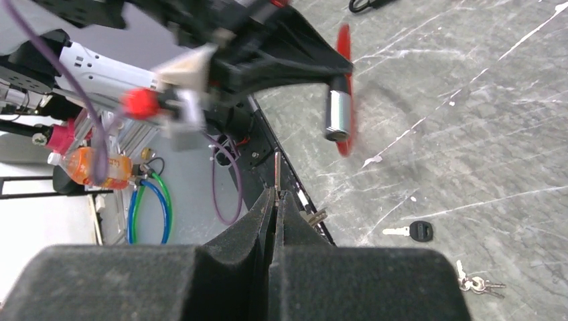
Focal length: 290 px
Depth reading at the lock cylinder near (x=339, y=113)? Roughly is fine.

approximately 25cm

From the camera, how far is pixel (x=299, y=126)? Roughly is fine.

approximately 55cm

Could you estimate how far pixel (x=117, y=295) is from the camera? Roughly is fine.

approximately 3cm

